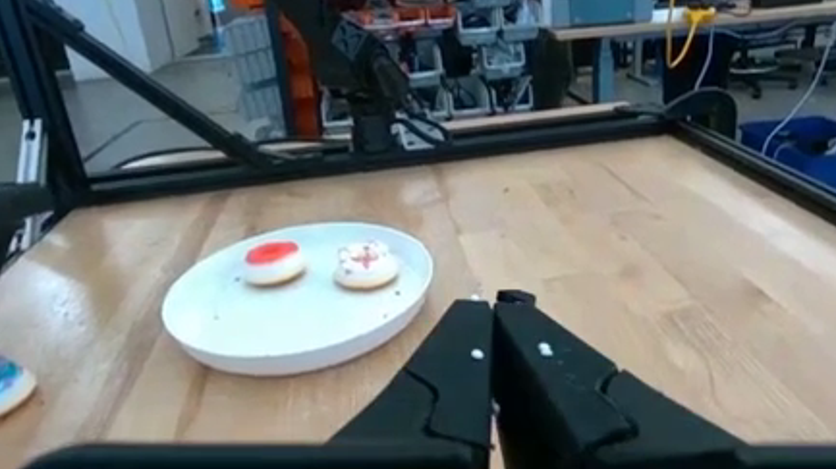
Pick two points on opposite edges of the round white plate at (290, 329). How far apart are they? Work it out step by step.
Physical size ≈ 18.7 cm
Edges: (165, 321), (432, 277)
Size in pixels = sqrt((432 - 165)^2 + (321 - 277)^2) = 271 px
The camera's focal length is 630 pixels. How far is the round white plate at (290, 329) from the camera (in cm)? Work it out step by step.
Distance = focal length * physical size / size in pixels = 630 * 18.7 / 271 = 43.5 cm
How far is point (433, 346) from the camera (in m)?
0.083
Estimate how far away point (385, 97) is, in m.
0.722
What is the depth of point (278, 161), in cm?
74.5
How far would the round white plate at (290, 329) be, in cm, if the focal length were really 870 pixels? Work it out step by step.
Distance = focal length * physical size / size in pixels = 870 * 18.7 / 271 = 60.0 cm
